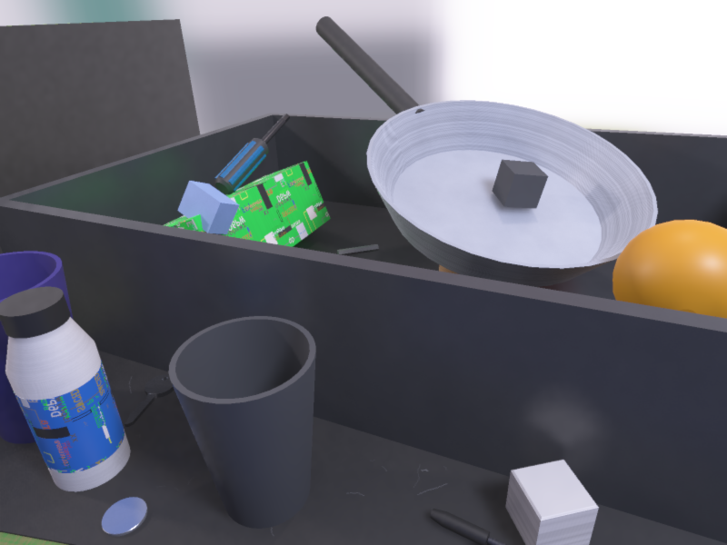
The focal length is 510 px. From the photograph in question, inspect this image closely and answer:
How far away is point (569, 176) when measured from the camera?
493 millimetres

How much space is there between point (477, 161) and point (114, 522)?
16.54 inches

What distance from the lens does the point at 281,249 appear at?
29.9cm

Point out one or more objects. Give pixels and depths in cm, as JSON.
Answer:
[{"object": "screwdriver", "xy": [246, 161], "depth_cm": 53.1}, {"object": "coin", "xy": [124, 516], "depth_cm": 27.6}, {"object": "bottle", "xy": [63, 390], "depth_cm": 26.5}, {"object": "block", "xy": [519, 183], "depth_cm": 43.2}]

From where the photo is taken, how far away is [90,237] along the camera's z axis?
0.358 metres

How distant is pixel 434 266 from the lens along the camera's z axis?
0.531 meters

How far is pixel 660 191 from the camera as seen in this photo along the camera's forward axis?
546mm

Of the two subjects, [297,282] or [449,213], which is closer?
[297,282]

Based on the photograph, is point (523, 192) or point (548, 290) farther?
point (523, 192)

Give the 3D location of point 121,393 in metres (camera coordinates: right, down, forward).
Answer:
(-0.176, 0.088, 0.369)

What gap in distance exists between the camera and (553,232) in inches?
17.19

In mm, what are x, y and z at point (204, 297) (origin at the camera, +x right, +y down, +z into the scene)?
(-105, 17, 336)

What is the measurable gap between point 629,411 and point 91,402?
0.279 metres

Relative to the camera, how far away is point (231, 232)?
46.0 cm

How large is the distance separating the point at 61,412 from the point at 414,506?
0.196m

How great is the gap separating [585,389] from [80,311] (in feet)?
1.214

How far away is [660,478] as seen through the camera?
252 mm

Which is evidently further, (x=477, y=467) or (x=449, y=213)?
(x=449, y=213)
